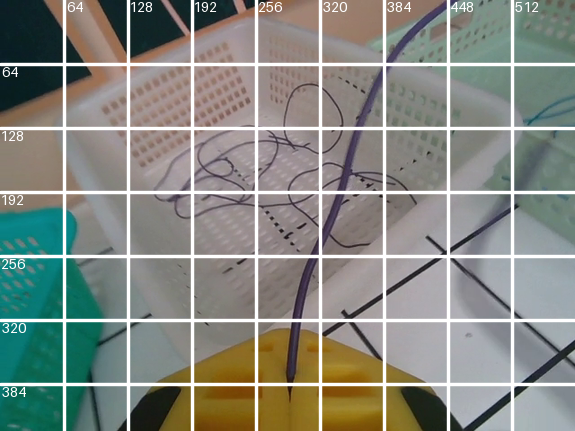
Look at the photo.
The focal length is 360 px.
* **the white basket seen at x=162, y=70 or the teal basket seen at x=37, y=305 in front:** The teal basket
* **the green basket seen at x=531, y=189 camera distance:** 11 inches
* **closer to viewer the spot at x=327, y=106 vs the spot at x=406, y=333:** The spot at x=406, y=333
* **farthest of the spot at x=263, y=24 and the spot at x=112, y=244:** The spot at x=263, y=24
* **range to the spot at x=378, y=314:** 11 inches
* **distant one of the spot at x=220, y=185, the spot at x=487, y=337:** The spot at x=220, y=185
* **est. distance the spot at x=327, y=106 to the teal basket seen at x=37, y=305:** 12 inches
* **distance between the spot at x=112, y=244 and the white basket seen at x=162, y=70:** 10 inches
